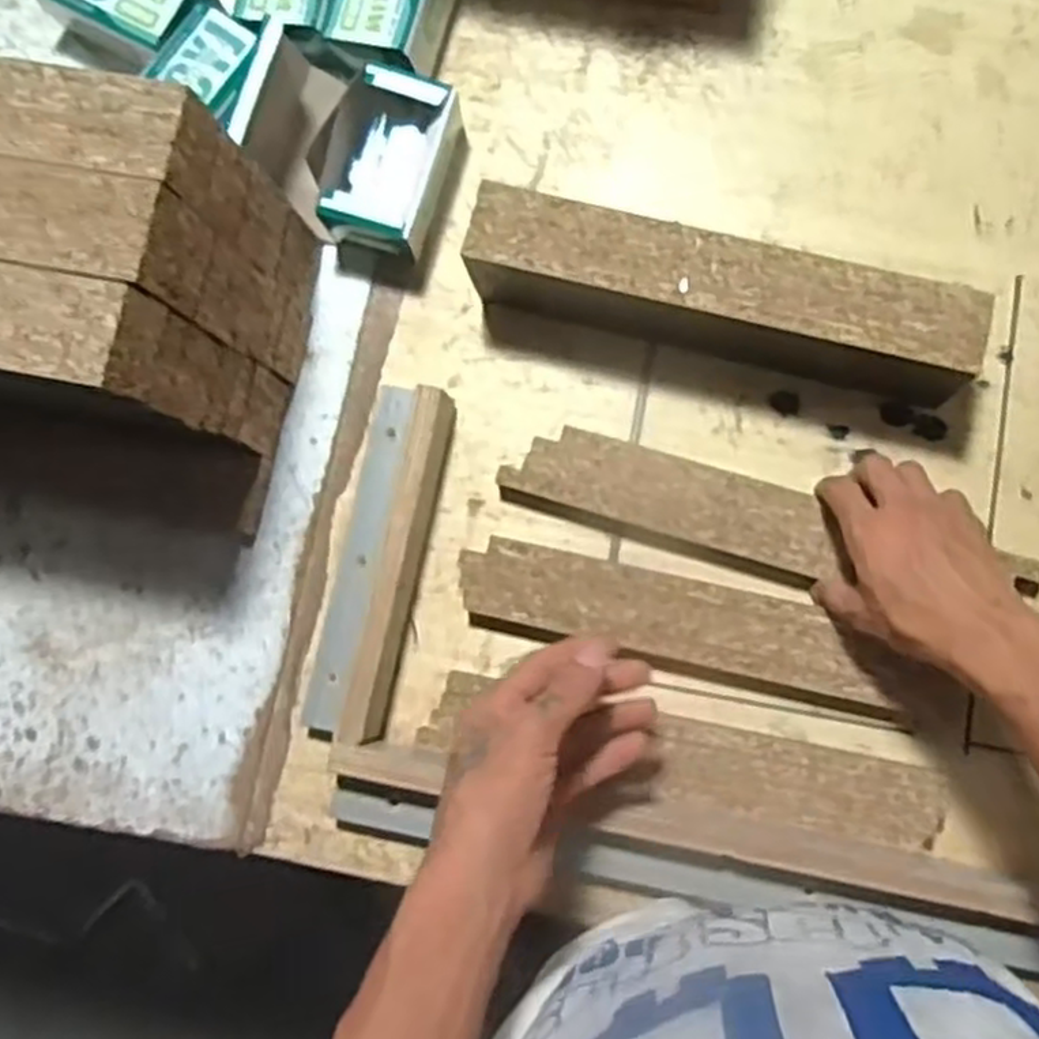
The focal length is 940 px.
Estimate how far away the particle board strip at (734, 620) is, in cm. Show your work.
Edge pixels: (461, 577), (940, 687)
Physical size: about 30.7 cm
Size in pixels = sqrt((940 - 461)^2 + (687 - 577)^2) = 491 px
Distance = focal length * physical size / size in pixels = 940 * 30.7 / 491 = 58.8 cm
